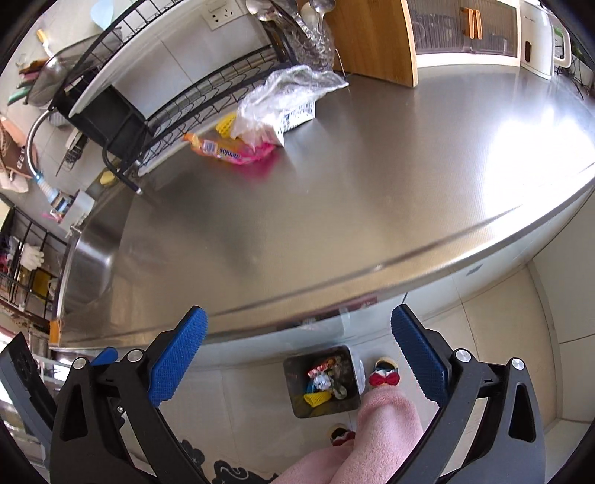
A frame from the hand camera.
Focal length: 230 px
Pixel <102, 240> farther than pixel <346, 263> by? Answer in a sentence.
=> Along the depth axis, pixel <102, 240> lies beyond pixel <346, 263> by 49.3 centimetres.
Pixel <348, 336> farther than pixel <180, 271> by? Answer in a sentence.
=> Along the depth axis, pixel <348, 336> lies beyond pixel <180, 271> by 36.9 centimetres.
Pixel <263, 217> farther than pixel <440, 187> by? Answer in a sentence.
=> Along the depth axis, pixel <263, 217> lies beyond pixel <440, 187> by 5.6 centimetres.
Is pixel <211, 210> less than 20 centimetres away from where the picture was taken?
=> No
